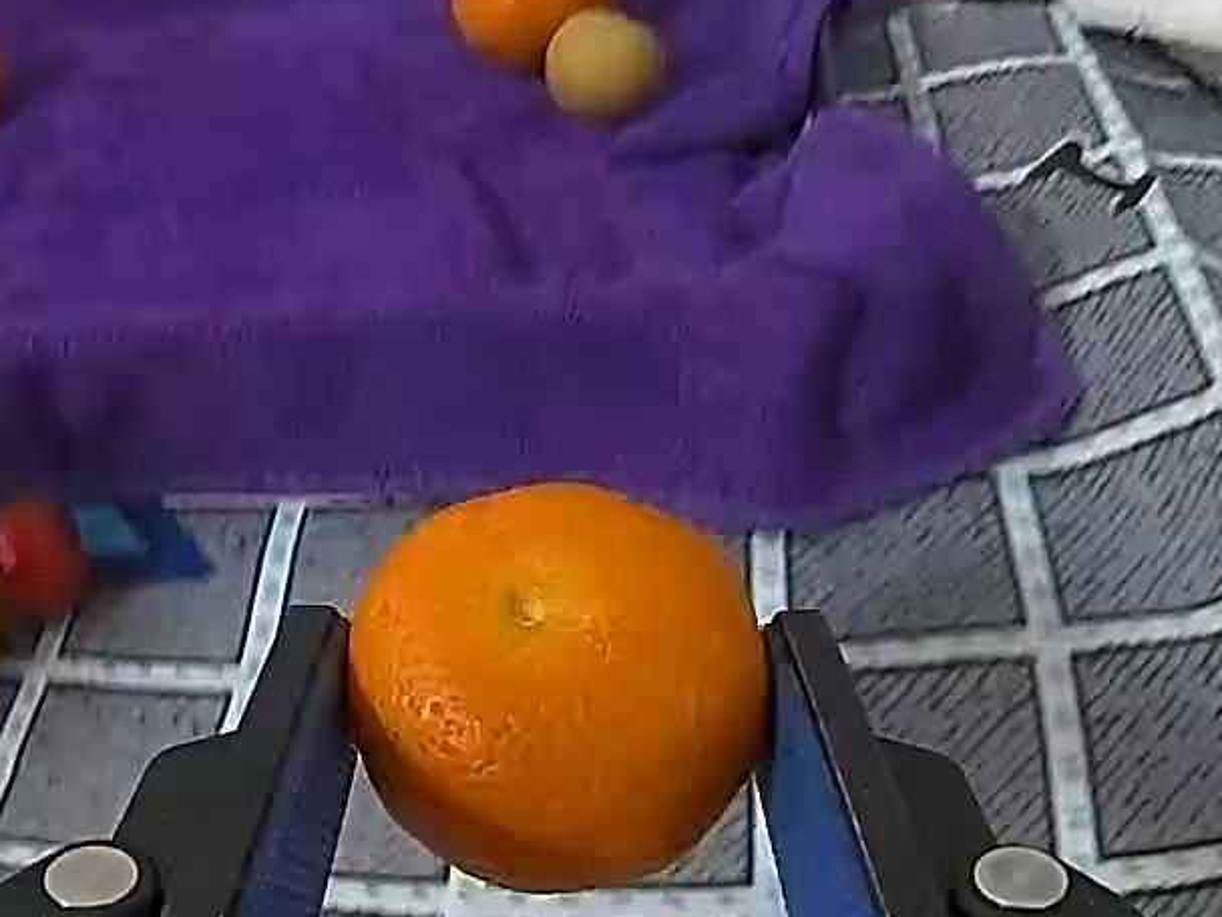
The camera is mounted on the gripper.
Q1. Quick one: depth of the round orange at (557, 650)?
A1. About 10.1 centimeters from the camera.

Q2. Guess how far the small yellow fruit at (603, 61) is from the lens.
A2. Looks like 27.8 centimeters.

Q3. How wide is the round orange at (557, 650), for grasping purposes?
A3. Probably around 3.7 centimeters.

